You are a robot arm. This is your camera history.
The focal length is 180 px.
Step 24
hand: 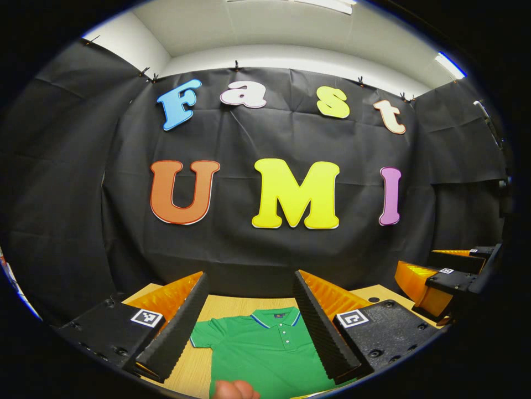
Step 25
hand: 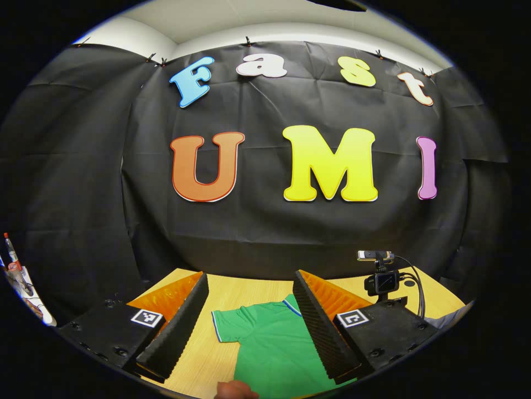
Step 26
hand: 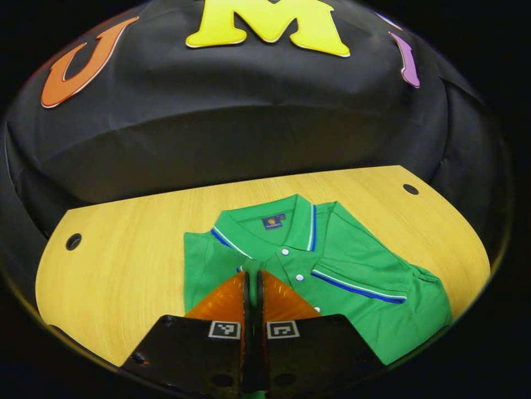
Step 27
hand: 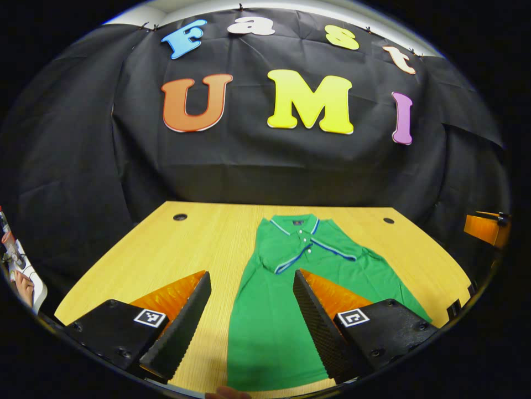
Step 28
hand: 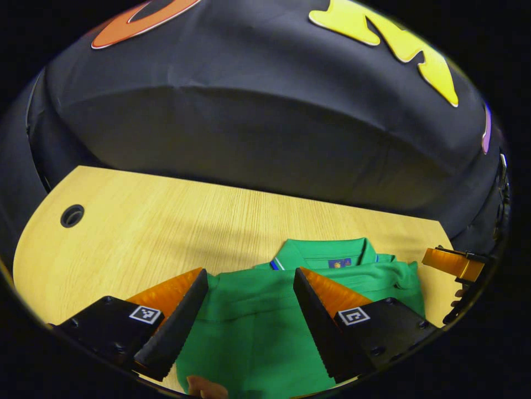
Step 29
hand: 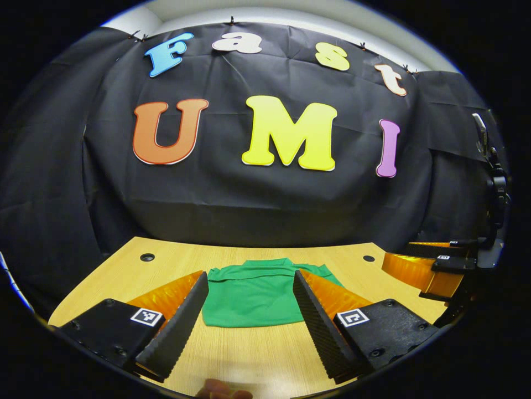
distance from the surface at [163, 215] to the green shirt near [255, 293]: 468 millimeters
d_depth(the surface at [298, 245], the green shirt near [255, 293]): 310 millimeters
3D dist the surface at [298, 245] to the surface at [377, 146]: 570 millimeters
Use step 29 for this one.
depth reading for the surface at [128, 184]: 543 millimeters
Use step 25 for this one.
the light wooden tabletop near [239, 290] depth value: 500 millimeters
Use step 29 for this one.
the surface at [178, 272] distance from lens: 416 millimeters
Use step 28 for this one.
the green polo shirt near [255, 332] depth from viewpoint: 125 millimeters
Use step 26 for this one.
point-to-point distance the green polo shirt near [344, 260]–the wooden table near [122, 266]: 307 millimeters
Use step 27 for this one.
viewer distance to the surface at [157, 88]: 532 millimeters
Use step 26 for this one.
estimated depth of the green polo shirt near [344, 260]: 198 millimeters
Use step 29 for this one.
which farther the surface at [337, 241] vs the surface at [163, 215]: the surface at [337, 241]
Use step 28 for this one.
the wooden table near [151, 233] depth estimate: 185 millimeters
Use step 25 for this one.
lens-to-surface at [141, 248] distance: 623 millimeters
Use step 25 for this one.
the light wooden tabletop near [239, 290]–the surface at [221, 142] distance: 597 millimeters
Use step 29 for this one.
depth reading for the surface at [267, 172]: 597 millimeters
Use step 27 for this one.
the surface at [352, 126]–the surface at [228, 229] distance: 640 millimeters
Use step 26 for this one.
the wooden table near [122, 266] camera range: 176 millimeters
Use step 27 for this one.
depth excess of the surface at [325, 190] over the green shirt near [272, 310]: 441 millimeters
